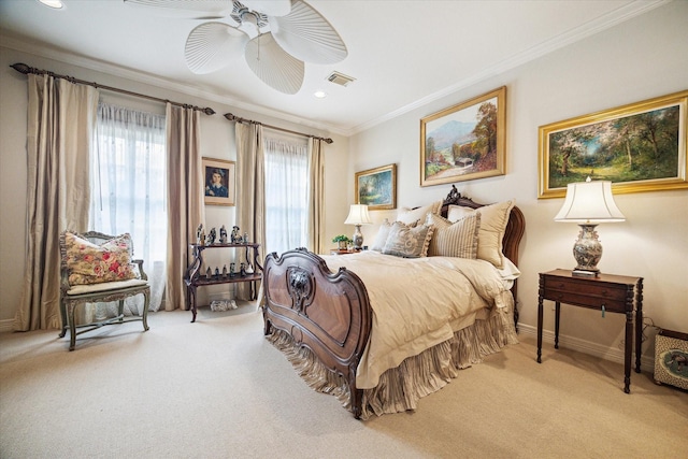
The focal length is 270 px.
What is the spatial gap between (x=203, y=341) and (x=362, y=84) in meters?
3.40

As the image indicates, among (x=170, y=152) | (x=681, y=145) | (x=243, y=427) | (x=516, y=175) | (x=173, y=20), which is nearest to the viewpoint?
(x=243, y=427)

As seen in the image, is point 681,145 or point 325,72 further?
point 325,72

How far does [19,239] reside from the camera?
2.73 metres

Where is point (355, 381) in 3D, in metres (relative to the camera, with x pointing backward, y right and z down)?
(-1.52, 0.06, 0.86)

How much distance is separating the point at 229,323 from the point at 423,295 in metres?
2.31

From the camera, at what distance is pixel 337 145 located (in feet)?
16.6

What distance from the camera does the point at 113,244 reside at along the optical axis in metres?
2.83

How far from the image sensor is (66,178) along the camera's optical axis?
2.87 metres

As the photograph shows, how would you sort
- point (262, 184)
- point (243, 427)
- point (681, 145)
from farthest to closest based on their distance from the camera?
point (262, 184) → point (681, 145) → point (243, 427)

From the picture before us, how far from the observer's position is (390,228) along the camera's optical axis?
3.22 meters

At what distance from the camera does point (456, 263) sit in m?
2.29

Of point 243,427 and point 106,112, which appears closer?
point 243,427

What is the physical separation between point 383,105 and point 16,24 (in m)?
3.90

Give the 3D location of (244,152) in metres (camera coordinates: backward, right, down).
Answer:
(-4.04, -1.49, -1.16)

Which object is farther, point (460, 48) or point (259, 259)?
point (259, 259)

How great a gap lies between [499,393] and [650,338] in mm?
1388

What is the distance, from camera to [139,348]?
239 centimetres

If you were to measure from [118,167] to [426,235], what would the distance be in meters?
3.65

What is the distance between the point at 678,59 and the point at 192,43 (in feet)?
11.6

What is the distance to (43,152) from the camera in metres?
2.75

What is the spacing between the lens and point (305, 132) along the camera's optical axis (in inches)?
185

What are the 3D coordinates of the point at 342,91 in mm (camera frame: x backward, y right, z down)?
(-3611, -22, -1842)
